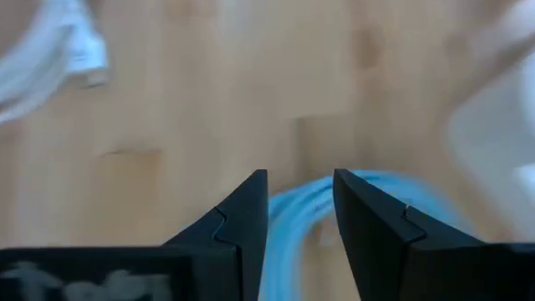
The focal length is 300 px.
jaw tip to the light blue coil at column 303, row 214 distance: 71 millimeters
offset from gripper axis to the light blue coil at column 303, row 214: 3 millimeters right / 49 millimeters down
